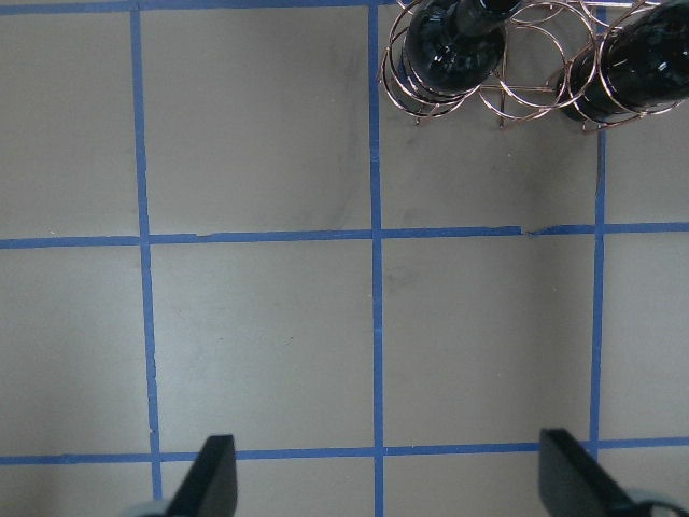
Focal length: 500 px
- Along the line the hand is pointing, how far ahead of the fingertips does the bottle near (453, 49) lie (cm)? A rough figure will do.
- 19 centimetres
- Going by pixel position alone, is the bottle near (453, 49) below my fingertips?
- no
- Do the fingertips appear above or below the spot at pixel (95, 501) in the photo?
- above
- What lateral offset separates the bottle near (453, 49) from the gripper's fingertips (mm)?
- right 60 millimetres
